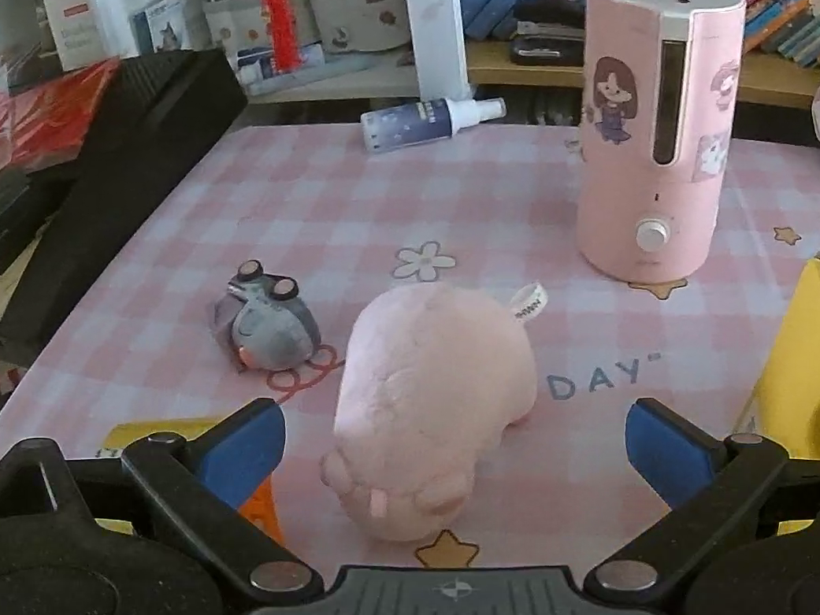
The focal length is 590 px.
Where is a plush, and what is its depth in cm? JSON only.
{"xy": [440, 362], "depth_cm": 22.0}
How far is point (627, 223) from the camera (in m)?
0.316
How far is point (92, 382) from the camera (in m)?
0.312
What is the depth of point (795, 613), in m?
0.047
